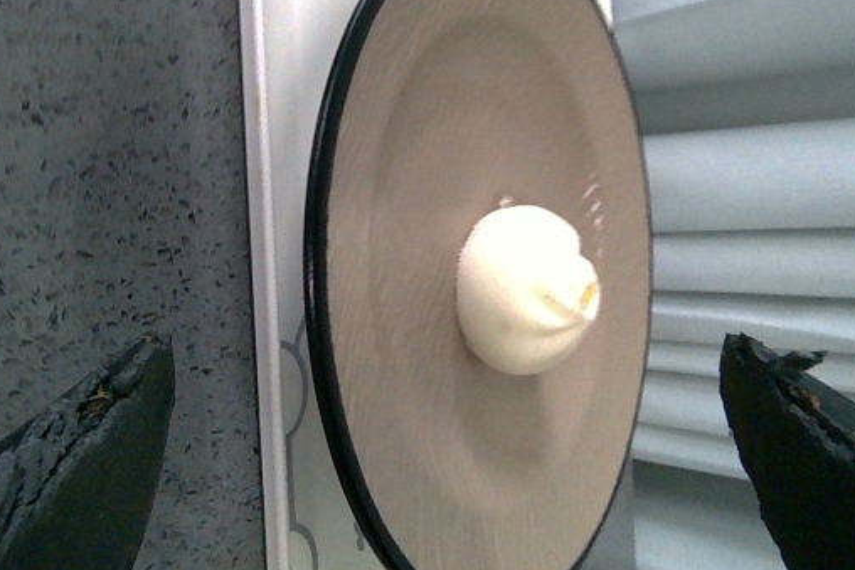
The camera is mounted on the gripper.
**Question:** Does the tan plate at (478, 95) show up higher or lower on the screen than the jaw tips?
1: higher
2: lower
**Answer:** 1

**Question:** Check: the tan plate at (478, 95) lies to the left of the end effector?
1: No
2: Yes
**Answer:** 1

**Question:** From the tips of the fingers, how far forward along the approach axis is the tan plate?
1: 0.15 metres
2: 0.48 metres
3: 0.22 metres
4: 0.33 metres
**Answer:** 1

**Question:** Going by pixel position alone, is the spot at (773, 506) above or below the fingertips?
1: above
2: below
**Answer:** 2

